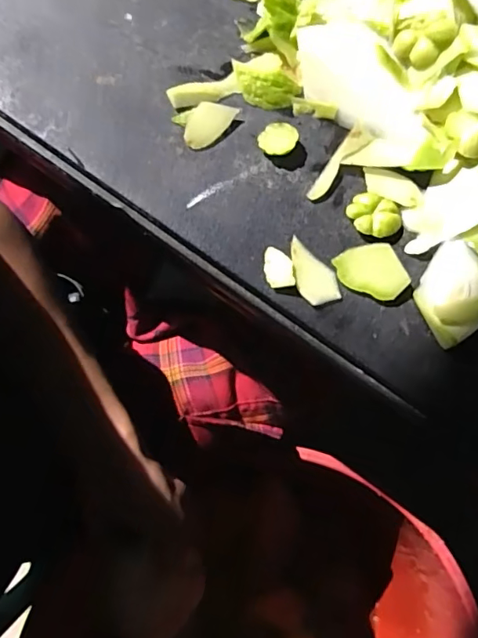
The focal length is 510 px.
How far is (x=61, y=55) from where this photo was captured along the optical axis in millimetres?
394

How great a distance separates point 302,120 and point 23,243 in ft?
0.758

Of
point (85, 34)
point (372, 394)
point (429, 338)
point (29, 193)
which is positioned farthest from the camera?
point (372, 394)

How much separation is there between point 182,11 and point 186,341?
0.955ft

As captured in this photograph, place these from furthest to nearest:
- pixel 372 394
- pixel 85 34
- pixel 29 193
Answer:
pixel 372 394 > pixel 29 193 > pixel 85 34

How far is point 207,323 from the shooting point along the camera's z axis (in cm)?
51.6

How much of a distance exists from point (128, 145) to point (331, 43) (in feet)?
0.578

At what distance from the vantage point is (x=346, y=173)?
0.380 m

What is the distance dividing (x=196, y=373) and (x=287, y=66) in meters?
0.276

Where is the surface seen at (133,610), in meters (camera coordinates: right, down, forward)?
(-0.078, 0.215, 0.375)

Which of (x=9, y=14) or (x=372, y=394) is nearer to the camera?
(x=9, y=14)

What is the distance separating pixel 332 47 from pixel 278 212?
0.465 feet

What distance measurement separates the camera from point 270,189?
1.229 feet

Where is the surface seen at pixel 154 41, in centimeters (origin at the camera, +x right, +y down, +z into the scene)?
(-6.6, -21.7, 39.7)

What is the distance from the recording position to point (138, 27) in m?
0.400

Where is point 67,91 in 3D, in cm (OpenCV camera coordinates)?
(-13.1, -17.4, 38.8)

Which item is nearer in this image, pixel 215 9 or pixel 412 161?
pixel 412 161

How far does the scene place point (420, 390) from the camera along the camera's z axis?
33.7 centimetres

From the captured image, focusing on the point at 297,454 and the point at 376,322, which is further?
the point at 297,454

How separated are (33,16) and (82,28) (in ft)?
0.139

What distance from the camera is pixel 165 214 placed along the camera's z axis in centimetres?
36.6

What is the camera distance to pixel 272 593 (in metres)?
0.795

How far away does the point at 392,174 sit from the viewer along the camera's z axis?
1.249 feet
